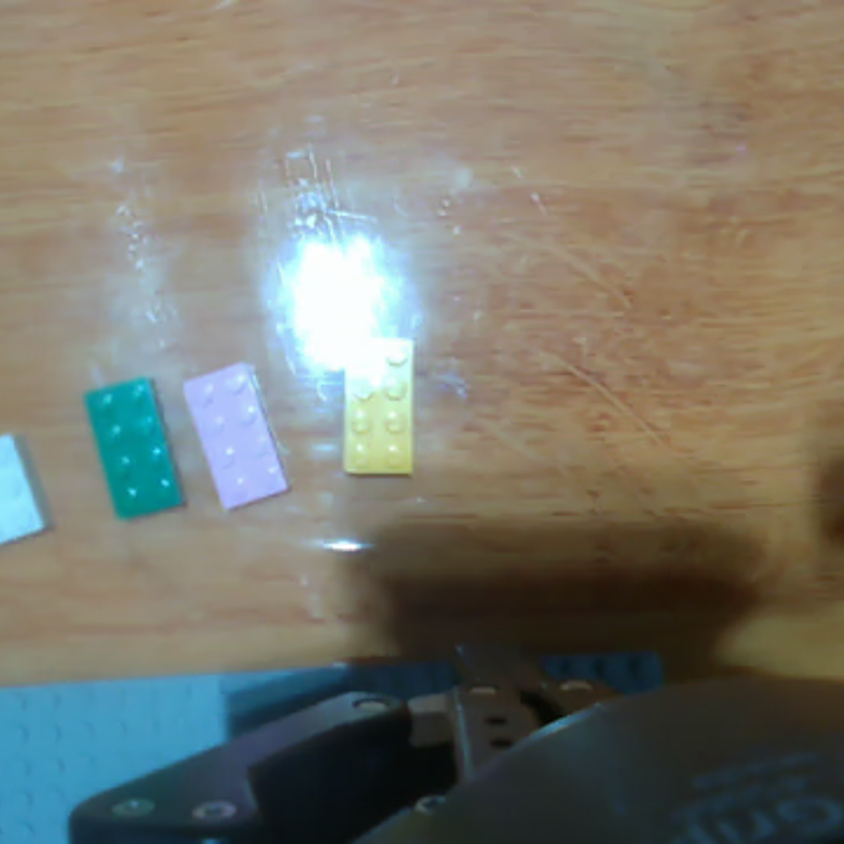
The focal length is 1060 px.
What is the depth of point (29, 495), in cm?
25.2
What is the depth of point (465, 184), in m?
0.26
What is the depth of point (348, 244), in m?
0.26
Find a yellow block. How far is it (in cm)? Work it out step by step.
Pixel: (380, 366)
Opposite edges: (378, 338), (378, 474)
Span in pixels = 474 − 338 = 136 px
True span ≈ 3.2 cm
Distance = focal length × true span / span in pixels = 1060 × 3.2 / 136 = 24.9 cm
